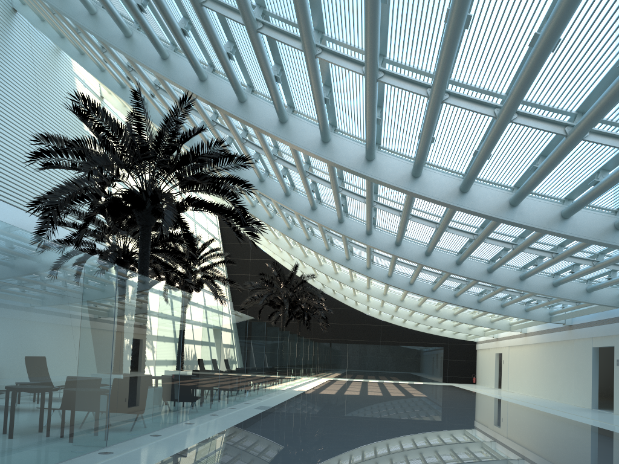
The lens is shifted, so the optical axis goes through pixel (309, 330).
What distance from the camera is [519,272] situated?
620 inches

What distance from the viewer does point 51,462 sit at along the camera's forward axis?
6254 millimetres

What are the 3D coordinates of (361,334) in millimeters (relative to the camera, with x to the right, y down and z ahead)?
(4060, 341, 40923)

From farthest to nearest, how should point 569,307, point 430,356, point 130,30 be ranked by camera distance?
point 430,356
point 569,307
point 130,30

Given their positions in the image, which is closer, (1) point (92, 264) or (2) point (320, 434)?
(1) point (92, 264)

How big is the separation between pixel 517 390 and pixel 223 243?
25128 millimetres

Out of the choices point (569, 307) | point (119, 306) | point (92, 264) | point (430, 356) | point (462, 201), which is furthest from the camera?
point (430, 356)

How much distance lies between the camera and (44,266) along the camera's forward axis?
5.99 meters

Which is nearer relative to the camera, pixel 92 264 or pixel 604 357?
pixel 92 264

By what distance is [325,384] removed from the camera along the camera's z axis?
30.4m

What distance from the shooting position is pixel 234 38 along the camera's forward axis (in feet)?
29.7

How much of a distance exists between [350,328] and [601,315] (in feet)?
77.3

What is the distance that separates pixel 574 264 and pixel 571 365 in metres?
8.49

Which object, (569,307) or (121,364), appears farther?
(569,307)

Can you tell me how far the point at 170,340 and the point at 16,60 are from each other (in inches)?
557

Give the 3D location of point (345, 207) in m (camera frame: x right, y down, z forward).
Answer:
(1.09, -3.72, 16.01)

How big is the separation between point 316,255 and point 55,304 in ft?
67.0

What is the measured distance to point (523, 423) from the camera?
44.7ft

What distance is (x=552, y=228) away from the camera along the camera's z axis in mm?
9822

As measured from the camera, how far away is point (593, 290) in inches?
598

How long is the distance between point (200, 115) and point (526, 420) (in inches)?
468

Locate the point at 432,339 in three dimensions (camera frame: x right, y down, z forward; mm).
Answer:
(9403, 751, 40285)

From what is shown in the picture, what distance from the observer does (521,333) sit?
28.1m
